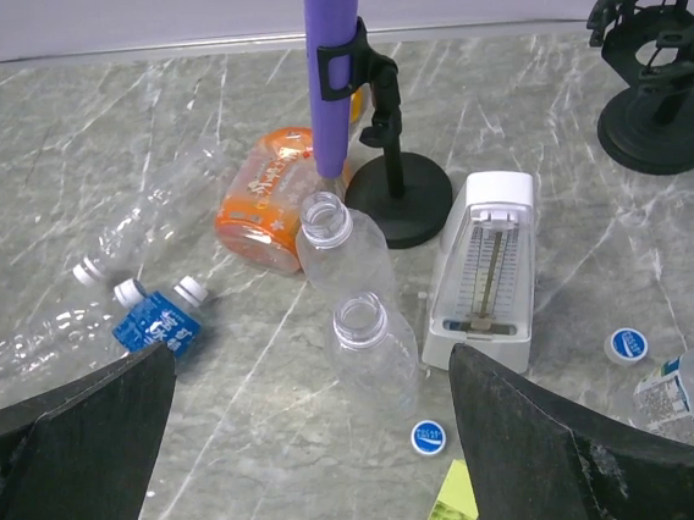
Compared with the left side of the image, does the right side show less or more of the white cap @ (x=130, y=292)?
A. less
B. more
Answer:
A.
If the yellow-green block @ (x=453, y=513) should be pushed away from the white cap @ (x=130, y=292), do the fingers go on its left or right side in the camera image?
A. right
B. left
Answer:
B.
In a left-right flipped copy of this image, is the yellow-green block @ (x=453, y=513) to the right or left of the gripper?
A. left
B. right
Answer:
A.
